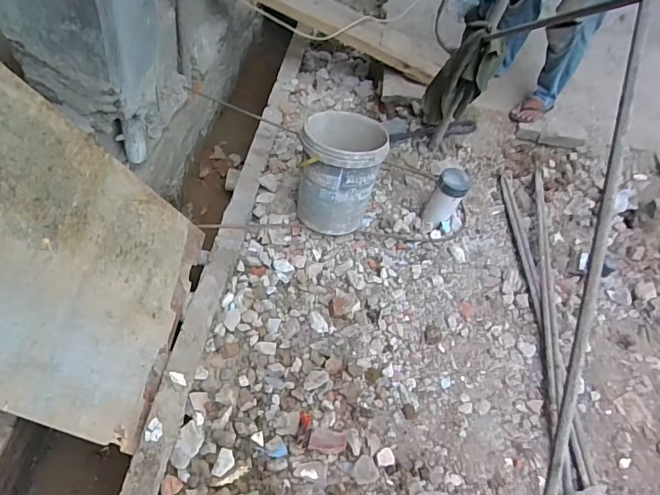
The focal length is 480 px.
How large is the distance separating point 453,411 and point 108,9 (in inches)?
58.62

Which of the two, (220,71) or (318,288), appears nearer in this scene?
(318,288)

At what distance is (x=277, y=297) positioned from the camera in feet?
5.410

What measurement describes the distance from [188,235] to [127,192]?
266 millimetres

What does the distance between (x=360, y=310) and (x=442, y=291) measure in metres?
0.327

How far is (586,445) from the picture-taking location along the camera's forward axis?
1492 millimetres

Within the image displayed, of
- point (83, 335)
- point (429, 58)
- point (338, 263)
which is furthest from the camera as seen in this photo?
point (429, 58)

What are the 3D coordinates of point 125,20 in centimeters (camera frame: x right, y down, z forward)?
(-56.1, -61.9, 127.7)

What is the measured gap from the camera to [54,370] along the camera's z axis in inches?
45.53

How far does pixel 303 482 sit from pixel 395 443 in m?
0.296

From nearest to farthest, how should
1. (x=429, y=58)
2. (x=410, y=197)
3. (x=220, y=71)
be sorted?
(x=410, y=197) < (x=429, y=58) < (x=220, y=71)

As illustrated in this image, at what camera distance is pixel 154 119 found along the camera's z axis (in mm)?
1802

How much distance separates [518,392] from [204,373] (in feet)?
3.318

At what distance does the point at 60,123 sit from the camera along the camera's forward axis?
1.312 m

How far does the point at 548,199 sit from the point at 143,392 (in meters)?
1.782

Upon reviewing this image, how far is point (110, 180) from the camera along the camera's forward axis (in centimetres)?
142.9

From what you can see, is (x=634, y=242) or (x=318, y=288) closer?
(x=318, y=288)

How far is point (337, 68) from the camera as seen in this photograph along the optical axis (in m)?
2.489

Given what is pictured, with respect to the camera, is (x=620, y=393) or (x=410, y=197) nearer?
(x=620, y=393)

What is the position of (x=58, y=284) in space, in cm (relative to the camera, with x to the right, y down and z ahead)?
(-73.0, 9.9, 121.5)

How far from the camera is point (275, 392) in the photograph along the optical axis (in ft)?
4.741

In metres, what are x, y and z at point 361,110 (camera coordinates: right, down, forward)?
(0.144, -0.655, 2.322)

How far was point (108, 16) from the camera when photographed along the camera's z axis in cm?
117.6
